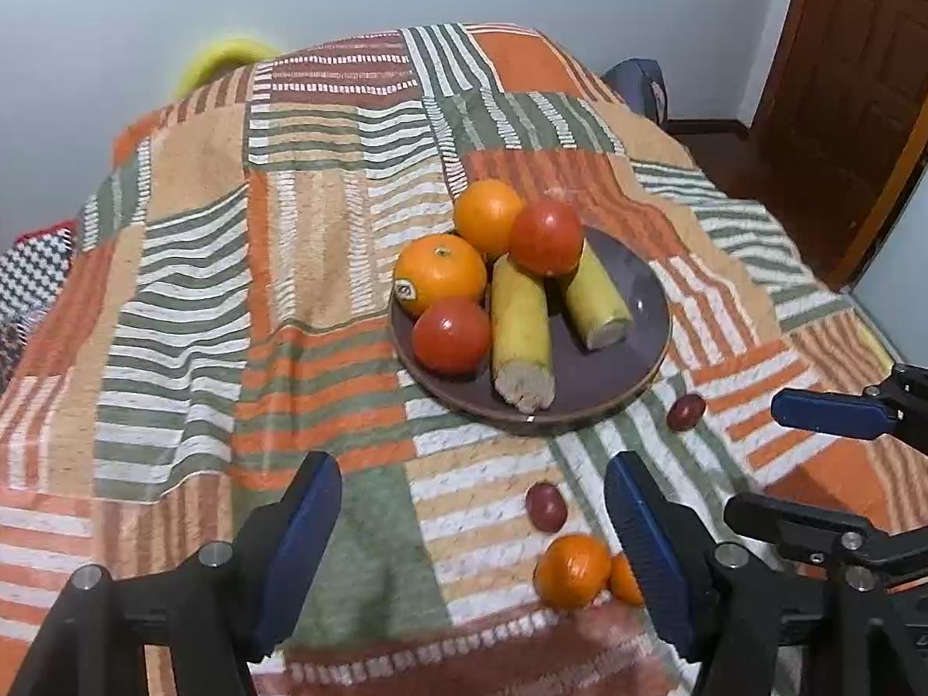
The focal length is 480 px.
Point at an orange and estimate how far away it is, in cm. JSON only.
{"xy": [436, 268], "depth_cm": 30.4}
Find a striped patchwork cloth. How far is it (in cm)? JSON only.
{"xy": [211, 338], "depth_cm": 32.8}
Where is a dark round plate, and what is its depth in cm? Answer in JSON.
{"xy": [591, 380], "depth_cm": 29.5}
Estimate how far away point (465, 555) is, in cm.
22.8
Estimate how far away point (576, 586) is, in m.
0.191
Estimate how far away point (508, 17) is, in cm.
120.8
